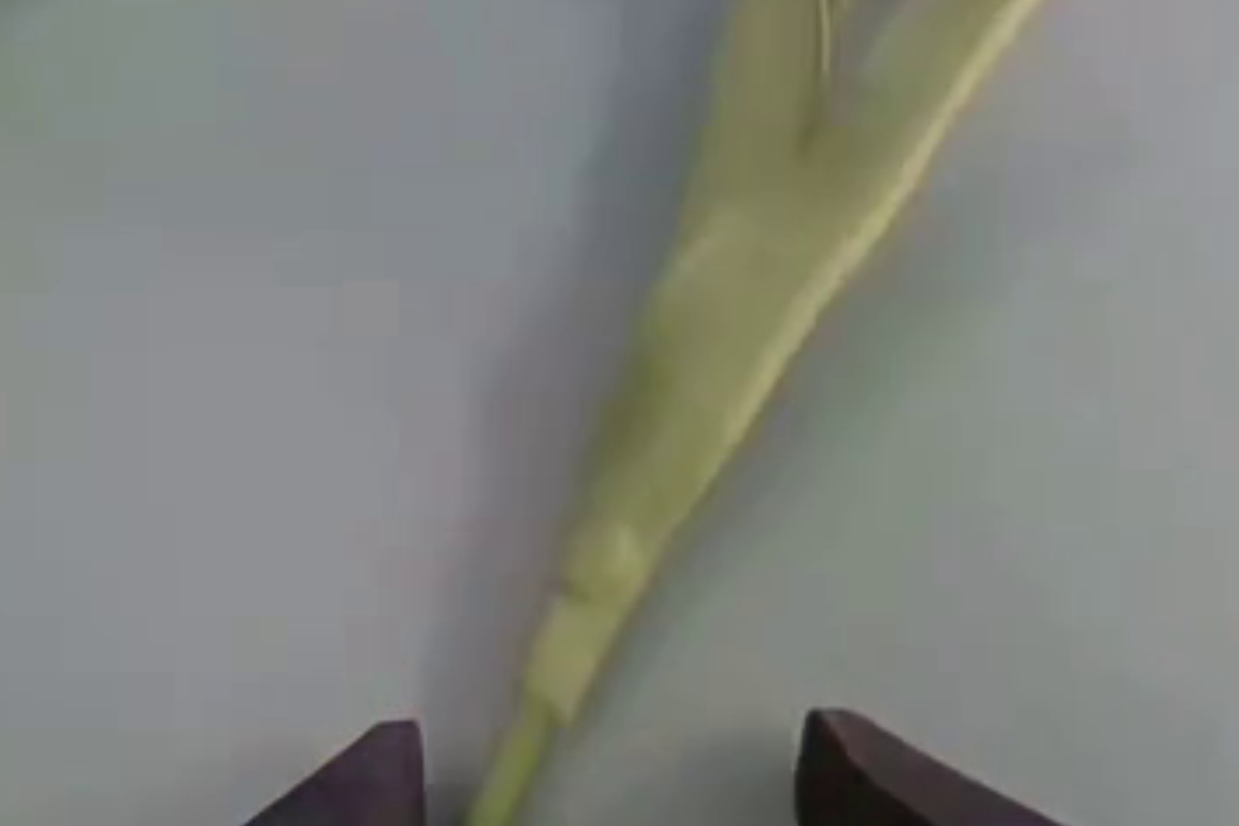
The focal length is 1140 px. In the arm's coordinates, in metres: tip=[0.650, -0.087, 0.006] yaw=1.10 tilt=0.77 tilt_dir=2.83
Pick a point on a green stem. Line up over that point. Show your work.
Green stem: pixel (582, 610)
Where the gripper would land: (644, 767)
Gap right in the picture ≈ -0.005 m
Gap up in the picture ≈ 0.013 m
Picture right, in the arm's axes = (cos(yaw), sin(yaw)) = (cos(1.10), sin(1.10)) = (0.454, 0.891)
Picture up, in the arm's axes = (-sin(yaw), cos(yaw)) = (-0.891, 0.454)
Move = gap right × picture right + gap up × picture up = -0.005 × (0.454, 0.891) + 0.013 × (-0.891, 0.454) = (-0.014, 0.001) m
Target = tip + move = (0.650, -0.087) + (-0.014, 0.001) = (0.636, -0.086) m
Length of the move = √((-0.014)² + 0.001²) = 0.014 m
Lined up before moving (within 0.02 m)? 0.014 < 0.02, so yes
